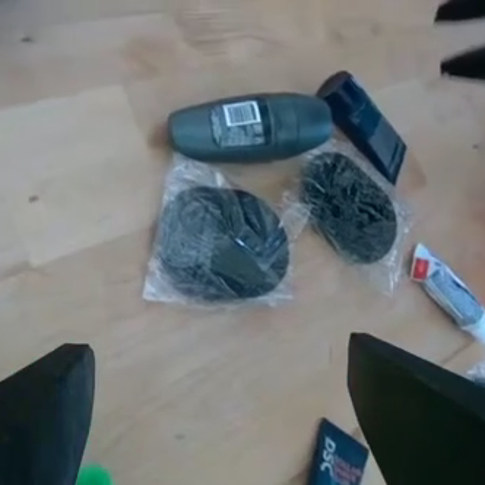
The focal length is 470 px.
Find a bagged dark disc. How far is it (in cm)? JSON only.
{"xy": [221, 243], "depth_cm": 30.2}
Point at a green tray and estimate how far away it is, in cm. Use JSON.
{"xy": [98, 481], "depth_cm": 20.1}
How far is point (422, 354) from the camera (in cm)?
38.1
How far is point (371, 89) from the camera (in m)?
0.412
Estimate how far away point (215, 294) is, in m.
0.301
